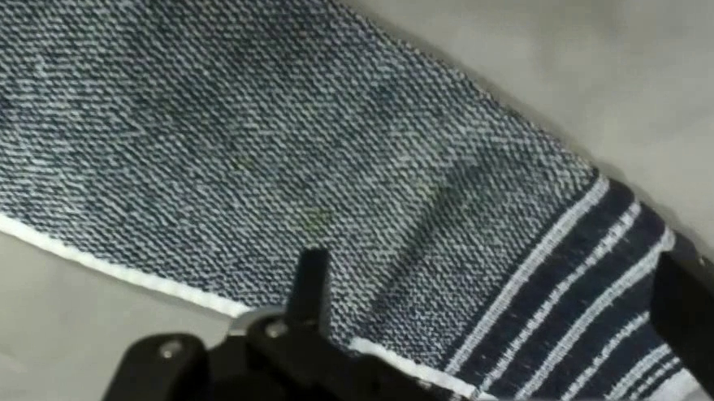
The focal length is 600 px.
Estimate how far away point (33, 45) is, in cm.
23.9
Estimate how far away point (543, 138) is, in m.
0.26
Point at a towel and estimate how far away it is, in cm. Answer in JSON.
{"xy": [132, 98], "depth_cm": 24.6}
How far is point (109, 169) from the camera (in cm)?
25.9
